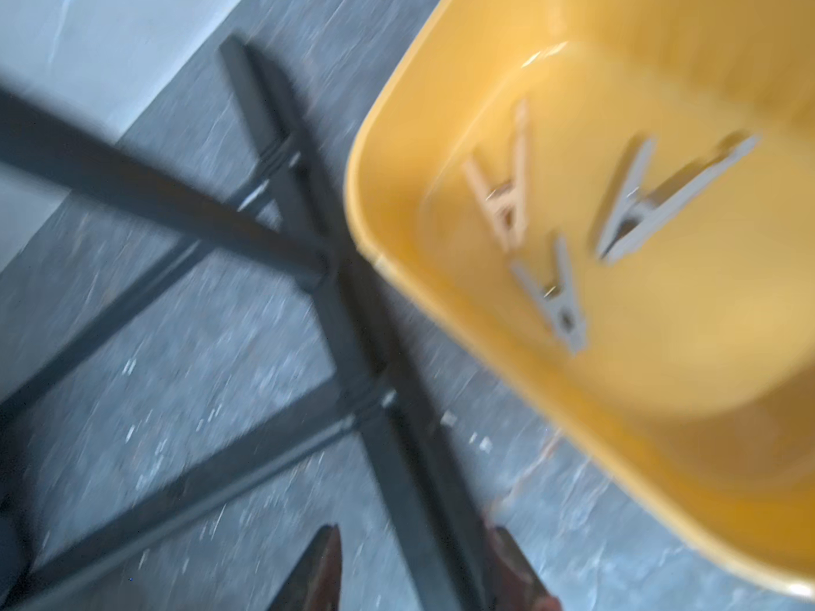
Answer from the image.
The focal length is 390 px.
How far in the gripper's pointing direction does the bin at <756, 345> lie beyond the fingertips? In millimeters, please.
88 mm.

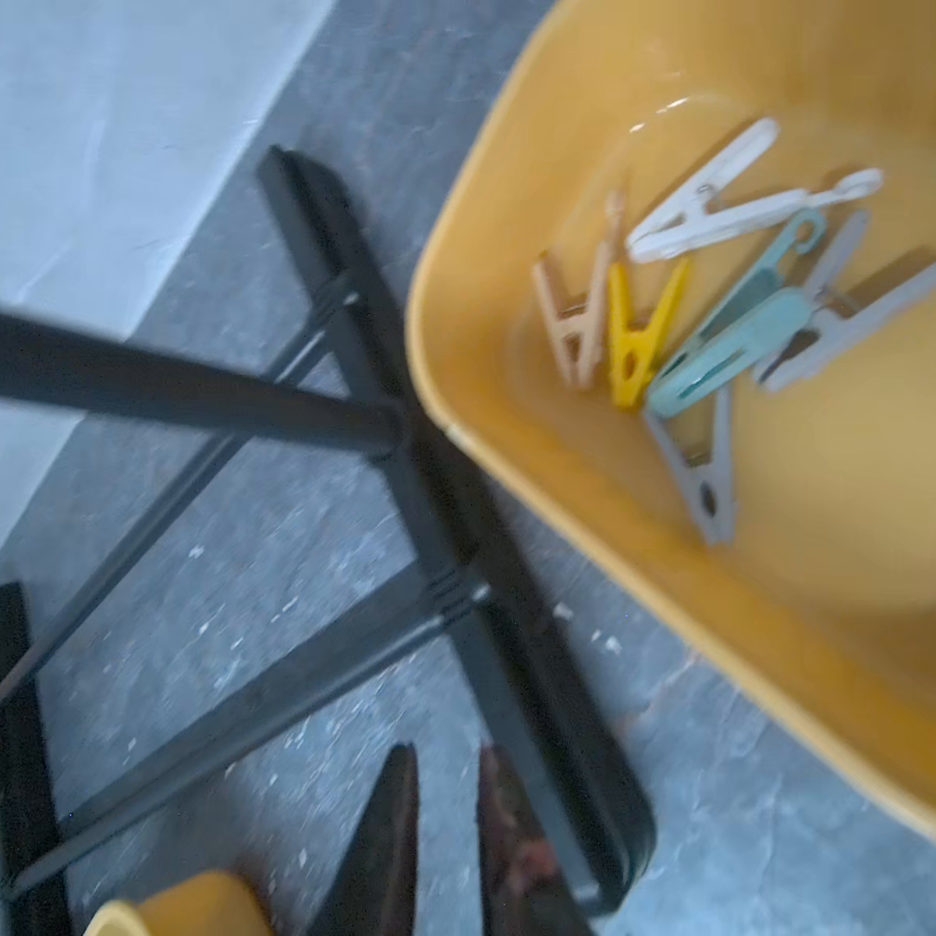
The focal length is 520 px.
How far in the gripper's pointing direction does the yellow clothespin at <640, 342> lie beyond the fingertips? In millimeters, please.
144 mm.

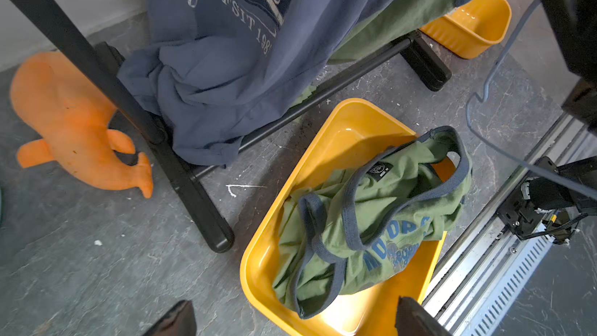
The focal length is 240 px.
How far in the gripper's pointing direction does the orange whale toy at <73, 120> lie beyond the fingertips? In millimeters, please.
271 mm.

